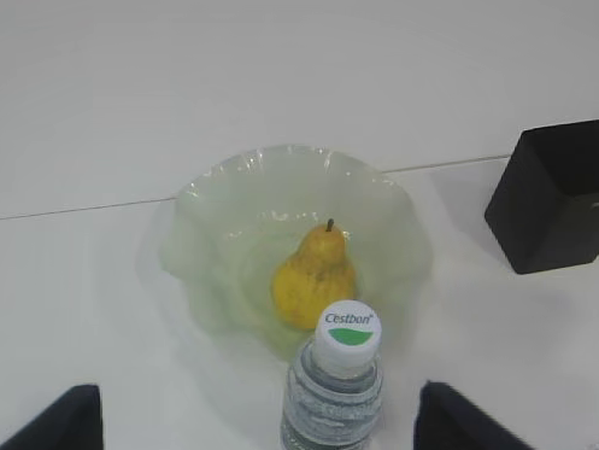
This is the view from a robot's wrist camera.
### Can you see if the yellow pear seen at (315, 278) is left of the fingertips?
No.

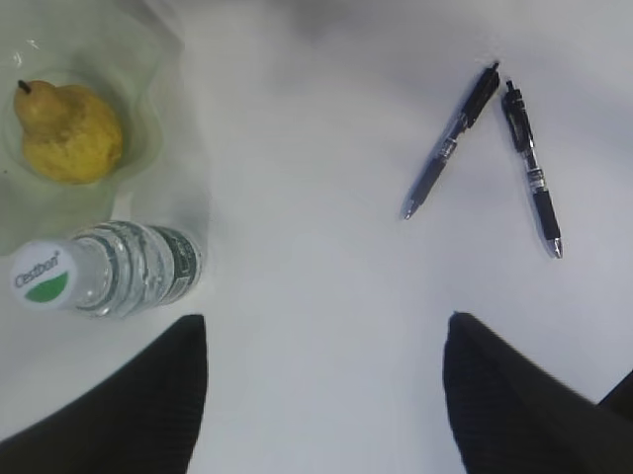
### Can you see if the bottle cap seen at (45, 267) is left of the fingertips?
Yes.

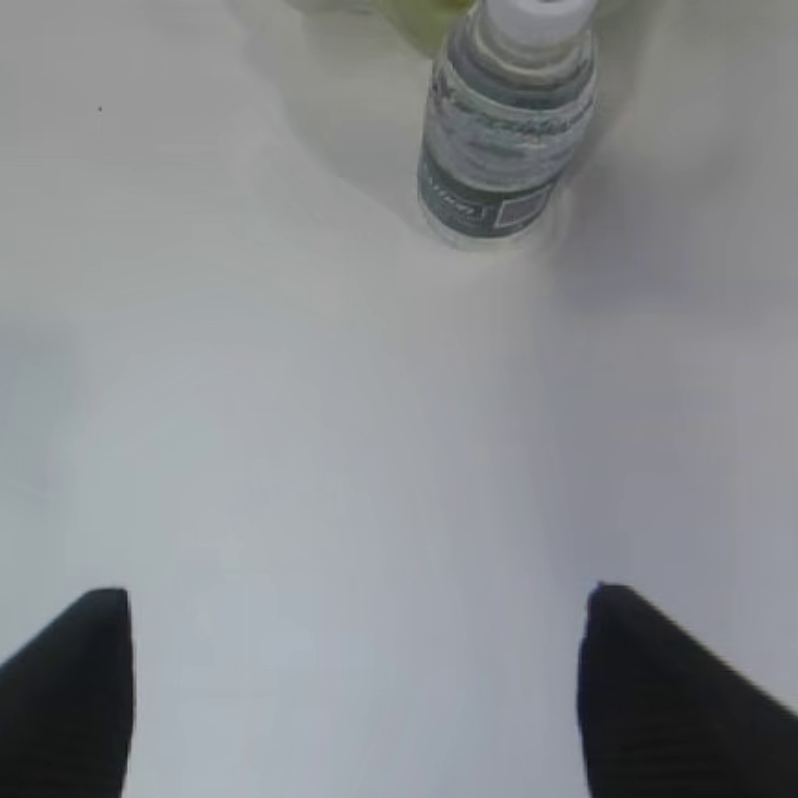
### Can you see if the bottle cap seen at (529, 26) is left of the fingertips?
No.

